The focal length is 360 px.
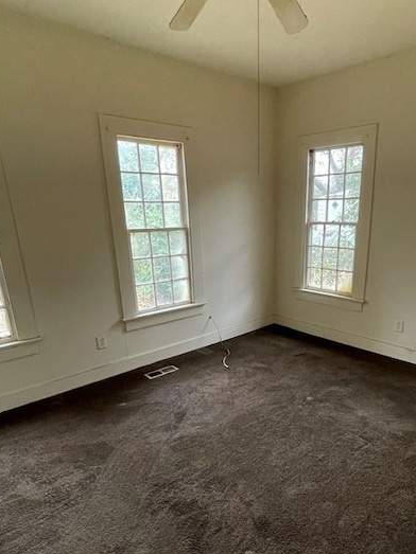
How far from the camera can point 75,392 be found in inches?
124

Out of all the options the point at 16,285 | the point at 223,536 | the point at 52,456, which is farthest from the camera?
the point at 16,285

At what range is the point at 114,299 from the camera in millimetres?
3366

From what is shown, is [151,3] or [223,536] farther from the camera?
[151,3]

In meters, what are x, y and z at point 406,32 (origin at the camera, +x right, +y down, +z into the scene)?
(1.53, -1.82, 2.88)

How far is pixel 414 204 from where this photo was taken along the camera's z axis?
10.5 ft

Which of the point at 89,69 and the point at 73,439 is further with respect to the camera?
the point at 89,69

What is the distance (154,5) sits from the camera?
106 inches

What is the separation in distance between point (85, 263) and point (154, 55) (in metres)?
1.86

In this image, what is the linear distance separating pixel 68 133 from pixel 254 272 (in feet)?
7.60

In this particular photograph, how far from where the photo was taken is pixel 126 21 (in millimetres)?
2920

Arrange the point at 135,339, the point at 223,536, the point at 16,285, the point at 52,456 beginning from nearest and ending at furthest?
the point at 223,536 < the point at 52,456 < the point at 16,285 < the point at 135,339

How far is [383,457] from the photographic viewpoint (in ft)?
6.53

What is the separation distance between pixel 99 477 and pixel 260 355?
2.09m

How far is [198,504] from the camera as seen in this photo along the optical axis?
1.75 metres

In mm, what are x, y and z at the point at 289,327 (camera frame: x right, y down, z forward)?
(1069, 688, 4492)

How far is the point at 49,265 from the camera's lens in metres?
3.02

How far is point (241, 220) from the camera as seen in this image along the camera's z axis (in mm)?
4178

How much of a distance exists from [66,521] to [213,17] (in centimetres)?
329

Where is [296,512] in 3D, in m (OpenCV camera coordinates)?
(0.46, 1.22, 1.64)

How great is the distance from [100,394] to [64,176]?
1.78 m

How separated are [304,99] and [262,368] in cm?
290
